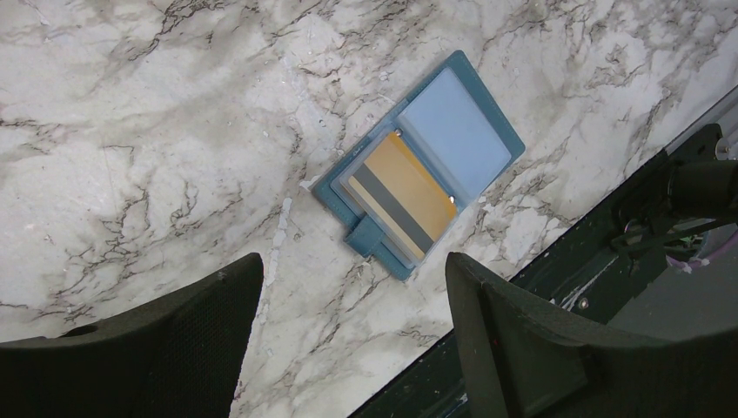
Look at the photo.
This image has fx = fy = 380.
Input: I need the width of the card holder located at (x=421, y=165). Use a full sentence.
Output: The true width of the card holder located at (x=421, y=165) is 4.0 inches.
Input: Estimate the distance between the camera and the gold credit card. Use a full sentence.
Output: Measured from the camera, the gold credit card is 10.9 inches away.
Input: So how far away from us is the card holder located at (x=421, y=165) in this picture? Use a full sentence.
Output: The range from the camera to the card holder located at (x=421, y=165) is 11.3 inches.
